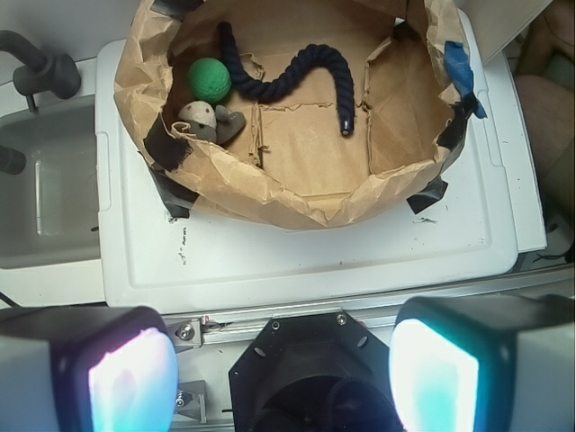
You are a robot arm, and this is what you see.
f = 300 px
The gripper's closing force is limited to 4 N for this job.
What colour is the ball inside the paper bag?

Green.

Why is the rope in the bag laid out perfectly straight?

It isn't straight; it's curved.

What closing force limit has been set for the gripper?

The gripper's closing force is limited to 4 N.

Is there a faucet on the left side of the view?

Yes, there is.

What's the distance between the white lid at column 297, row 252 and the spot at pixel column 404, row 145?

around 148mm

